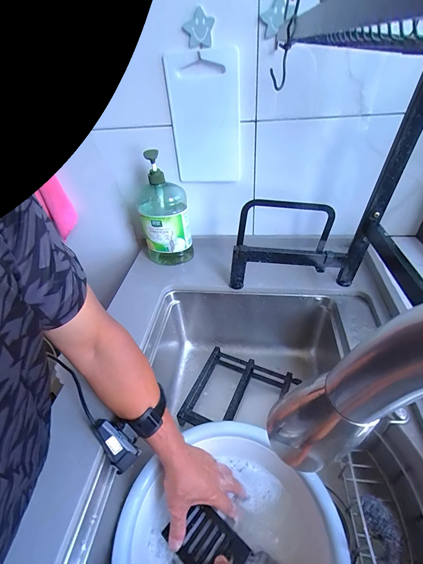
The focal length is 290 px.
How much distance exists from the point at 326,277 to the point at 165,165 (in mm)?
470

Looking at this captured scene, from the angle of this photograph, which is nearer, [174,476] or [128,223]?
[174,476]

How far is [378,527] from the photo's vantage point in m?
0.400

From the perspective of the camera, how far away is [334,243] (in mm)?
765

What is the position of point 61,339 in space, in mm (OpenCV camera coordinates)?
(-183, 70, 349)

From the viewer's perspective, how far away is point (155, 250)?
28.96 inches

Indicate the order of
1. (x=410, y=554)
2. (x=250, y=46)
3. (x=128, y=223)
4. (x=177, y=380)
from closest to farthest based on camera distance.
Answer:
1. (x=410, y=554)
2. (x=250, y=46)
3. (x=177, y=380)
4. (x=128, y=223)

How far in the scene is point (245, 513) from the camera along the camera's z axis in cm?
48.6

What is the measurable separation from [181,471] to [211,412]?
0.744ft

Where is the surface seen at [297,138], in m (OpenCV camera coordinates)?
(0.291, -0.486, 0.968)

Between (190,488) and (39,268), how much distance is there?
1.288ft

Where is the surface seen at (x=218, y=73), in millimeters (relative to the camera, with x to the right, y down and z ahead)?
(14, -418, 573)

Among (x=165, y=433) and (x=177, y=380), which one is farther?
(x=177, y=380)

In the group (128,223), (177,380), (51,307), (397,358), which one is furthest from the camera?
(128,223)

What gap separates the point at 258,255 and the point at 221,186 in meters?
0.230

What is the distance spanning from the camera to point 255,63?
0.566 metres

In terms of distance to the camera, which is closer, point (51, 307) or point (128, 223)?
point (51, 307)

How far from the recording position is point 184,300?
720 mm

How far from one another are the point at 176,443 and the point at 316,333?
42.9 centimetres

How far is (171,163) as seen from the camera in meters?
0.701

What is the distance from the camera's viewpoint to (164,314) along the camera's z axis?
0.704 m

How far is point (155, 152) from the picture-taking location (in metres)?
0.615

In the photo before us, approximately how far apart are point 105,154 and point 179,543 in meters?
0.807
